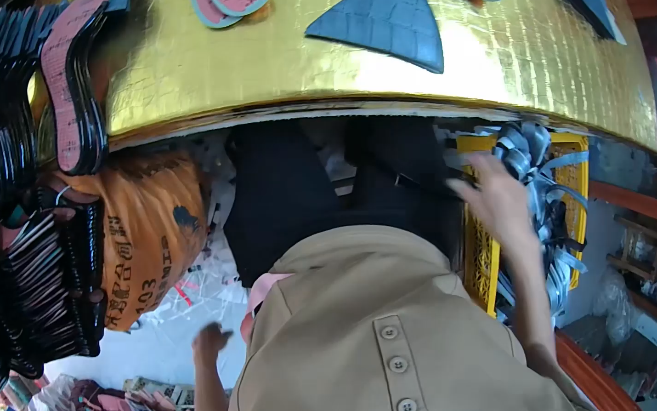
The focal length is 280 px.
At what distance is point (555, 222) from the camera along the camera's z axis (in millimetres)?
518

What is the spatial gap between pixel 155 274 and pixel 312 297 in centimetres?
44.0

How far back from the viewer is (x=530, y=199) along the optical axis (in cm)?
52.0

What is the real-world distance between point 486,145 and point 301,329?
42.9cm

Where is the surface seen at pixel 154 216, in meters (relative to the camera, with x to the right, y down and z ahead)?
(-0.364, 0.015, 0.513)

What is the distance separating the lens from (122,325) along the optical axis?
0.474 metres

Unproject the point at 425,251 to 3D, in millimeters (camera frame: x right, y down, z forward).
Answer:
(127, 58, 351)

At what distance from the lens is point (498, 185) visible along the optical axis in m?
0.296

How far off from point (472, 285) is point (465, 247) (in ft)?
0.302

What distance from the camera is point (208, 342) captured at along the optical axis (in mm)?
474

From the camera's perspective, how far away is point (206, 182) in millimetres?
963

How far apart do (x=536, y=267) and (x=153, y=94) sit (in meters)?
0.465

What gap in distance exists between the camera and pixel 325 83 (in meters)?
0.250

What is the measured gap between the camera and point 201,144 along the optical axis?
3.091ft

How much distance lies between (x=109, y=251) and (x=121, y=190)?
11.9cm

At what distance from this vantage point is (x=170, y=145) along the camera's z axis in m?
0.927

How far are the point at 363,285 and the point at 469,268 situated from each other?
43.6 centimetres

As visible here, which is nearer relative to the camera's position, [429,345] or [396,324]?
[429,345]

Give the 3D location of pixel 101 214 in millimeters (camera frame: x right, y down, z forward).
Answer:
(-404, 3, 386)
